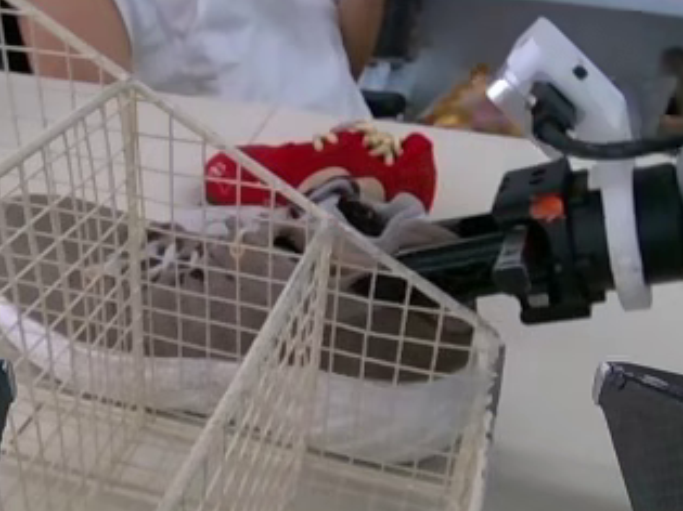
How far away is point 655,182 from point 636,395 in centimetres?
26.5

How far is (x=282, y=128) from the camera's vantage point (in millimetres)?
738

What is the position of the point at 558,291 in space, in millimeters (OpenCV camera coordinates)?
(84, 14, 348)

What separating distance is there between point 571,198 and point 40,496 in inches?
9.83

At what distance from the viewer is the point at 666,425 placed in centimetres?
9.0

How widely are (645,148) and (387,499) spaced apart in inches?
6.95

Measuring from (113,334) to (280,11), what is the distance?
84.7cm

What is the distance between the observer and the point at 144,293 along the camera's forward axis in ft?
1.17

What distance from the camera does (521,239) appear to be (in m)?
0.34

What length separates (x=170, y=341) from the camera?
1.191ft

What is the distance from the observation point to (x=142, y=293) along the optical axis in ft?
1.12

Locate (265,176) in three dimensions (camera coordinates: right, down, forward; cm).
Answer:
(-2.6, -2.6, 28.7)

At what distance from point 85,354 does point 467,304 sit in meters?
0.17

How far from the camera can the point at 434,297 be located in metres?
0.29

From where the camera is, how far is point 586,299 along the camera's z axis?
1.149 feet

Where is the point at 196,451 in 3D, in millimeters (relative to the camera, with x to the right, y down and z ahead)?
(-31, 42, 181)

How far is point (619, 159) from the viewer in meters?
0.34
